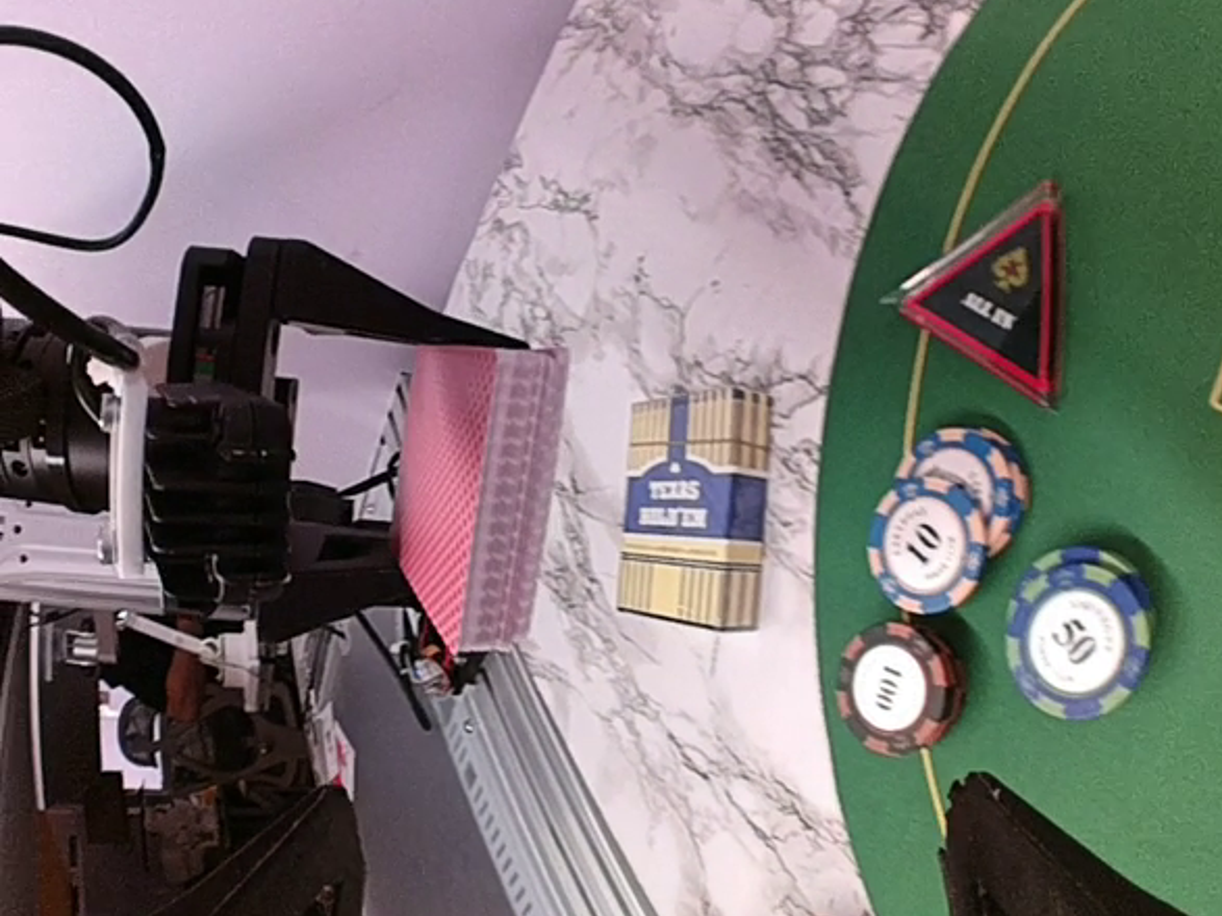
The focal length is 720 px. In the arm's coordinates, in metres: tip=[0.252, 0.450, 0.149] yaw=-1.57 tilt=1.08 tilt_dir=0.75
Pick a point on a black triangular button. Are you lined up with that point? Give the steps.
Black triangular button: pixel (987, 298)
Where the gripper would land if it went straight down: (1026, 721)
Offset right in the image ≈ 0.007 m (measured in the arm's xy plane; from this camera angle, the point appears left of the landing spot)
Offset up in the image ≈ 0.123 m
Image right, in the arm's axes = (cos(yaw), sin(yaw)) = (cos(-1.57), sin(-1.57)) = (0.001, -1.000)
Image up, in the arm's axes = (-sin(yaw), cos(yaw)) = (1.000, 0.001)
Move = offset right × image right + offset up × image up = 0.007 × (0.001, -1.000) + 0.123 × (1.000, 0.001) = (0.123, -0.007) m
Target = tip + move = (0.252, 0.450) + (0.123, -0.007) = (0.375, 0.443) m
Distance to move = √(0.123² + (-0.007)²) = 0.123 m
Lined up (within 0.02 m)? 0.123 ≥ 0.02, so no
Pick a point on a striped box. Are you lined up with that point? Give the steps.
Striped box: pixel (696, 500)
Where the gripper would land if it went straight down: (1026, 721)
Offset right in the image ≈ -0.116 m
Offset up in the image ≈ 0.082 m
Image right, in the arm's axes = (cos(yaw), sin(yaw)) = (cos(-1.57), sin(-1.57)) = (0.001, -1.000)
Image up, in the arm's axes = (-sin(yaw), cos(yaw)) = (1.000, 0.001)
Move = offset right × image right + offset up × image up = -0.116 × (0.001, -1.000) + 0.082 × (1.000, 0.001) = (0.082, 0.116) m
Target = tip + move = (0.252, 0.450) + (0.082, 0.116) = (0.334, 0.566) m
Distance to move = √(0.082² + 0.116²) = 0.142 m
Lined up (within 0.02 m)? 0.142 ≥ 0.02, so no
